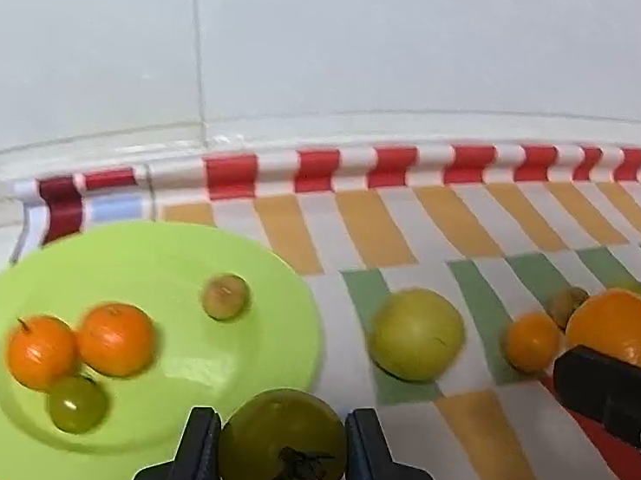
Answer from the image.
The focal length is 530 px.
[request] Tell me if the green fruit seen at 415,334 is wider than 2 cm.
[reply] yes
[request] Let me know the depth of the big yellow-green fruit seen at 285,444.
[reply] Maybe 10.8 cm.
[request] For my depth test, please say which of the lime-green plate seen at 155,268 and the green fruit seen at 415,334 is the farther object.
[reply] The lime-green plate, I'd say.
